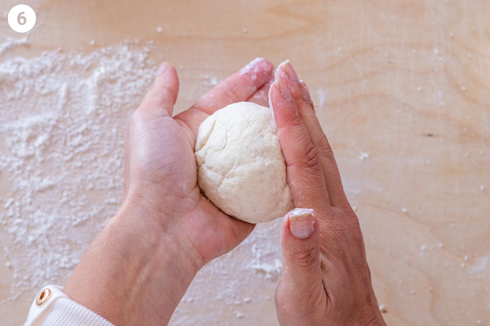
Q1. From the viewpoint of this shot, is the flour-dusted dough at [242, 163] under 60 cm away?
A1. Yep.

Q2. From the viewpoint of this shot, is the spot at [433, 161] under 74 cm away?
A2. Yep.

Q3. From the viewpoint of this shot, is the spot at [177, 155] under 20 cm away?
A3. Nope.

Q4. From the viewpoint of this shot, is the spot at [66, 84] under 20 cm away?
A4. Nope.

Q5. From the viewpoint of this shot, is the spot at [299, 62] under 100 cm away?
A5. Yep.

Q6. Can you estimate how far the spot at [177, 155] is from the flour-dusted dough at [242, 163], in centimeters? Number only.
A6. 3.9

